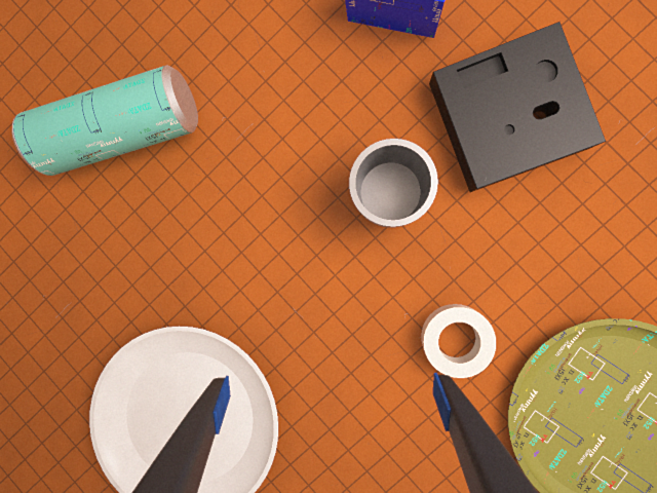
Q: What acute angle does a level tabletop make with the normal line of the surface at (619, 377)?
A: 90 degrees.
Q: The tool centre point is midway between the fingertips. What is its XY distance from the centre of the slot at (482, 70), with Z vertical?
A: 0.199 m.
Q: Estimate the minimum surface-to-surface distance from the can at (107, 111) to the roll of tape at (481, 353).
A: 0.241 m.
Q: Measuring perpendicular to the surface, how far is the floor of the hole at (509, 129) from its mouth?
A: 0.004 m.
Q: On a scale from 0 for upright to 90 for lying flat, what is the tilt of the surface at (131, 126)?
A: 49 degrees.
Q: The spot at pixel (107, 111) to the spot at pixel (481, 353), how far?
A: 0.337 m.
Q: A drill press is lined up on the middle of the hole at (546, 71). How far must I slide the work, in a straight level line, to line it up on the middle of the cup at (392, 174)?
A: 0.140 m.
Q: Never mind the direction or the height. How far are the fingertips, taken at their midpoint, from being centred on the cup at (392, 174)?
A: 0.093 m.
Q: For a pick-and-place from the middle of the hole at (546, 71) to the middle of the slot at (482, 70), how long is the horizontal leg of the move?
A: 0.045 m.
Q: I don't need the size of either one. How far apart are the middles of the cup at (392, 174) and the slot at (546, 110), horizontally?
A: 0.125 m.
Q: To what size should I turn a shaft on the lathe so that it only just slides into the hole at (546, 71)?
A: 0.017 m.
